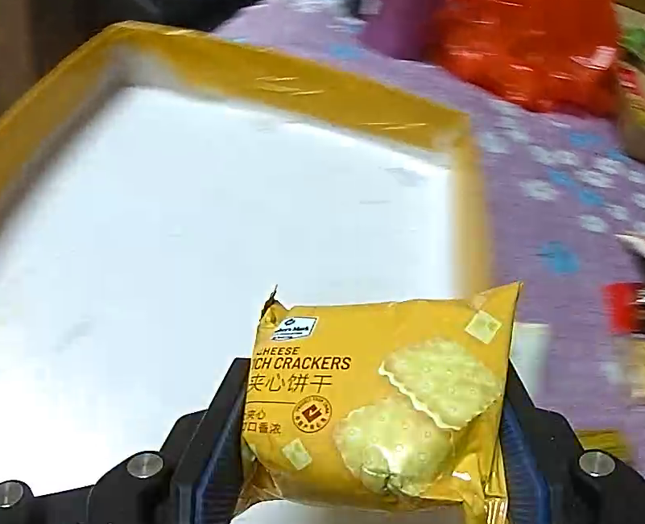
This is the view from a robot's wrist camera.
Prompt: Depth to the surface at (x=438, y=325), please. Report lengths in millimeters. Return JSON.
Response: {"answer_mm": 102}

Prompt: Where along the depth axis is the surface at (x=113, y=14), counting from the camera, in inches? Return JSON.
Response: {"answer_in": 42.5}

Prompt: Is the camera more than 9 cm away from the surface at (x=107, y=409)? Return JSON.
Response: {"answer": true}

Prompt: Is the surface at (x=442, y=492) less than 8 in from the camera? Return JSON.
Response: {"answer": true}

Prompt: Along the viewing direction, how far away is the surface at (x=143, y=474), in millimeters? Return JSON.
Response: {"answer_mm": 77}

